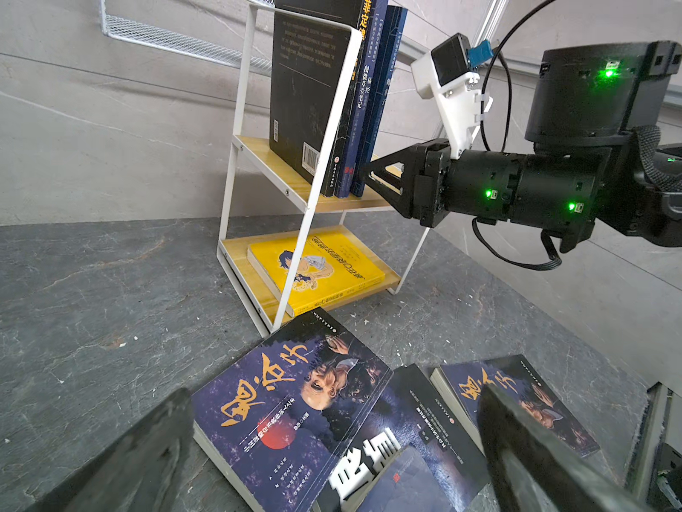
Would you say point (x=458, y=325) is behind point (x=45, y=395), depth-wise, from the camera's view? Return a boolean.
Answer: True
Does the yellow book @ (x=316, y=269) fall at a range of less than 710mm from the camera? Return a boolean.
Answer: True
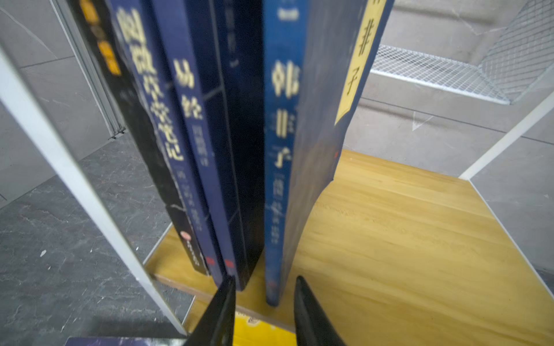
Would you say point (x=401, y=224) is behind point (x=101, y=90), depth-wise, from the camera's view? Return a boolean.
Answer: False
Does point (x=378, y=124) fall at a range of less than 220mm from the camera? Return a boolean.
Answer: False
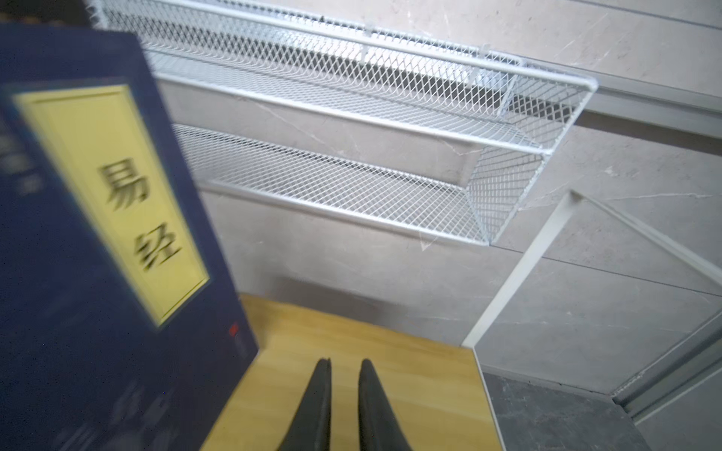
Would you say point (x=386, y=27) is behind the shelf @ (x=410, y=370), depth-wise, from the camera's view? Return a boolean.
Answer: True
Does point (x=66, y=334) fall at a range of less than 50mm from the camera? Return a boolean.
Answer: False
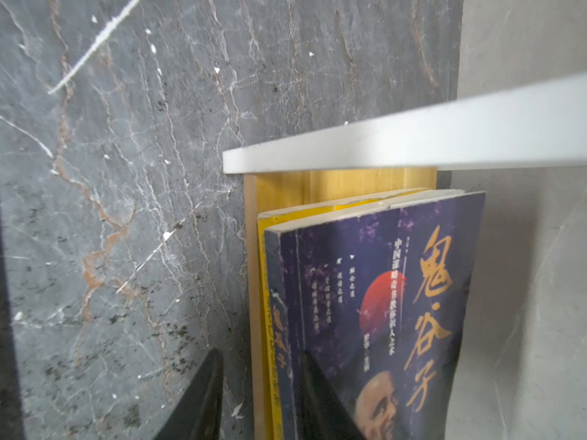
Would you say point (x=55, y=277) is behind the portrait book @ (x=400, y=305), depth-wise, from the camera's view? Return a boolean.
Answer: False
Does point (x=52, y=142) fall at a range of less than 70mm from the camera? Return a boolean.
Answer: False
